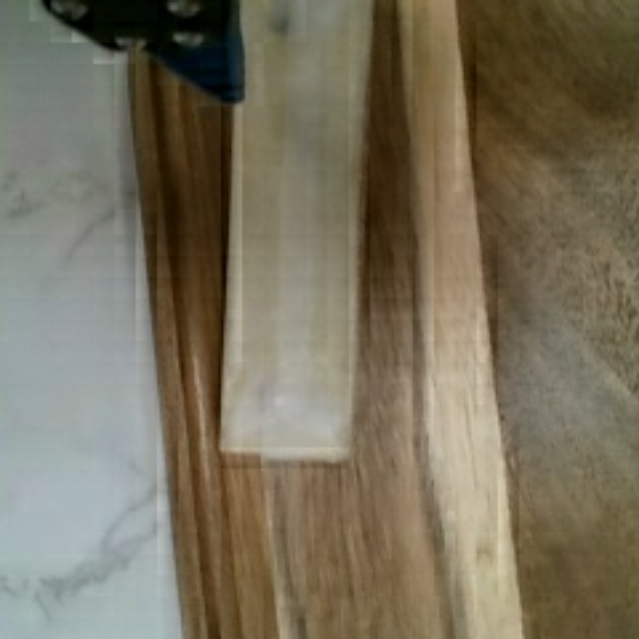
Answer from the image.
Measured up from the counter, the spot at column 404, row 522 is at 1.5cm.
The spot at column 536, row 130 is 1.5cm above the counter.
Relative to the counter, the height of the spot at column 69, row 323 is 0.0cm.
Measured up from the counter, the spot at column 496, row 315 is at 1.5cm.
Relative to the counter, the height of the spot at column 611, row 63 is 1.5cm.
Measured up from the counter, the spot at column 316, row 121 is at 1.5cm.
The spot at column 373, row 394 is 1.5cm above the counter.
